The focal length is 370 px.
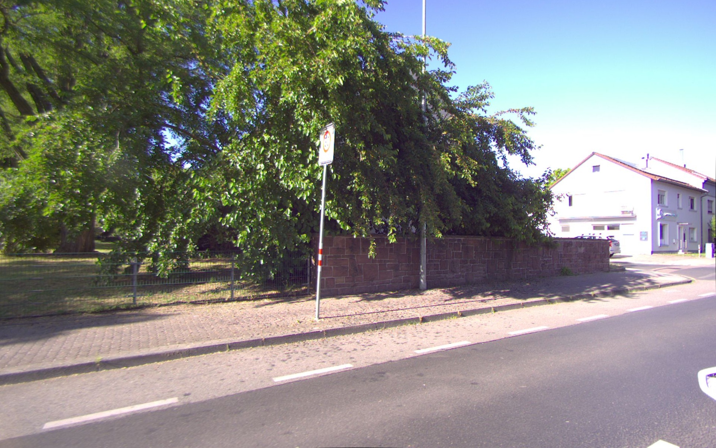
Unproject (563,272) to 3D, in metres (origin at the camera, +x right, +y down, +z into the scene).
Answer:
(7.37, 1.59, 13.36)

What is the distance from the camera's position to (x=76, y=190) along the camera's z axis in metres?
7.54

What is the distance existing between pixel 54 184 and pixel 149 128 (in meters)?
2.36

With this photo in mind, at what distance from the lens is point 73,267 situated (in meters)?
9.09

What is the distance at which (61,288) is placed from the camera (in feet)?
23.9

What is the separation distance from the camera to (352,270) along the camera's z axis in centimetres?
920

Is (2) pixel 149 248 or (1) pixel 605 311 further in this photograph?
(2) pixel 149 248

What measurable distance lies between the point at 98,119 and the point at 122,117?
706 mm

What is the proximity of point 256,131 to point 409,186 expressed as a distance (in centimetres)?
366

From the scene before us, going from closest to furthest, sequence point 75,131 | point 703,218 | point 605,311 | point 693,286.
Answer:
1. point 75,131
2. point 605,311
3. point 693,286
4. point 703,218

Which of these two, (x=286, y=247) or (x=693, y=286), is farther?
(x=693, y=286)

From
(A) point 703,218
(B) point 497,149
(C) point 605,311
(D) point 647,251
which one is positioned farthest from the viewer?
(A) point 703,218

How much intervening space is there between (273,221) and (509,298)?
18.4ft

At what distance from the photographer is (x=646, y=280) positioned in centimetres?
1191

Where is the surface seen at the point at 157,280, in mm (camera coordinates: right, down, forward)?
(-4613, 1160, 8320)

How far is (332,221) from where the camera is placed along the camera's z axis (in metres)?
9.33

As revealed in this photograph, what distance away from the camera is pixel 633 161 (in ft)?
118

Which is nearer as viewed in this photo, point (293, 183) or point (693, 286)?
point (293, 183)

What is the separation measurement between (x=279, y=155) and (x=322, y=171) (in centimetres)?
109

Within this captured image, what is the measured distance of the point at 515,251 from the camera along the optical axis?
12.4 metres

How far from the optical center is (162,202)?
8544mm

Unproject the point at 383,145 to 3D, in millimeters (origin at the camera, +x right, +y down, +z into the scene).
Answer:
(510, -1715, 8076)

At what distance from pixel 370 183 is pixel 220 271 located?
436 cm
